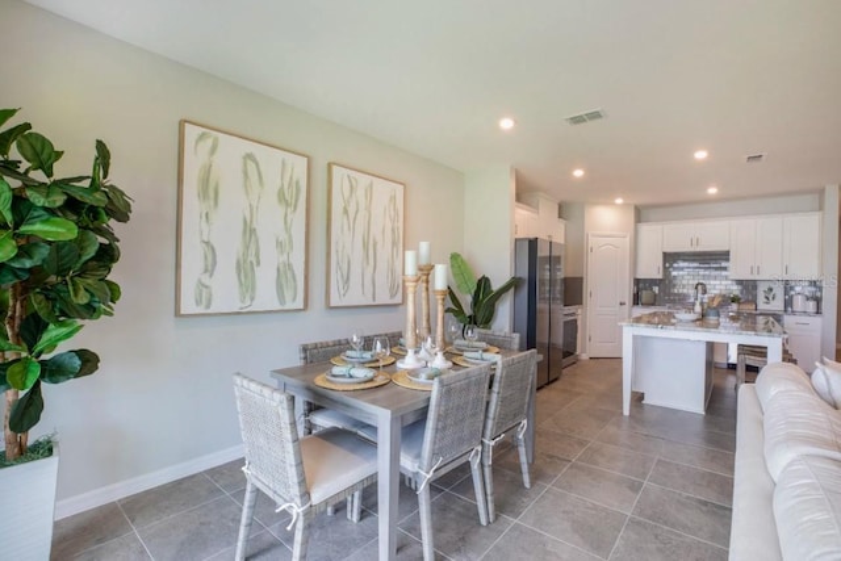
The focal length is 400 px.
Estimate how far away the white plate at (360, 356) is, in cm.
240.2
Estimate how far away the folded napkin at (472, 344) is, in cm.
284.5
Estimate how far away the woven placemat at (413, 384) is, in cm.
202.7
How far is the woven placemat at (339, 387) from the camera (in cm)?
199.5
